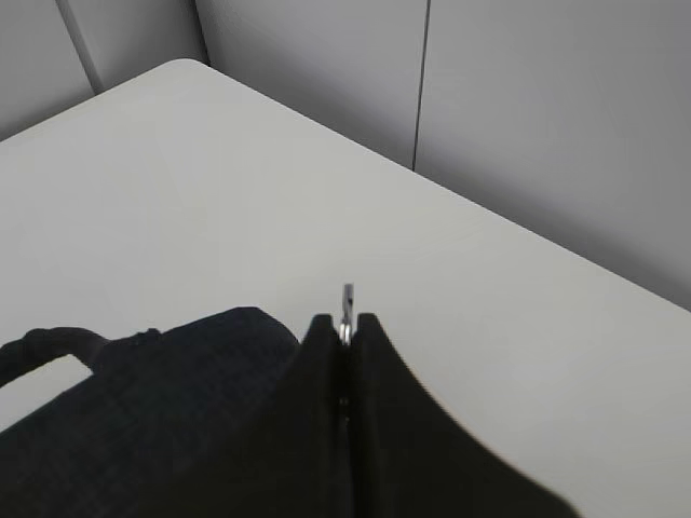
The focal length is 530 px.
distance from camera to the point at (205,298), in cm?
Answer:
Approx. 42 cm.
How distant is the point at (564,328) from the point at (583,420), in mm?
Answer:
Approx. 71 mm.
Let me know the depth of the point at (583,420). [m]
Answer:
Approx. 0.35 m.
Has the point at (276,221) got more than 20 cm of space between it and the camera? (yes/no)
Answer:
Yes.
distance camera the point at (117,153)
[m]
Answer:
Approx. 0.55 m.
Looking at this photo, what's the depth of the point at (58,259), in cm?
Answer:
Approx. 45 cm.
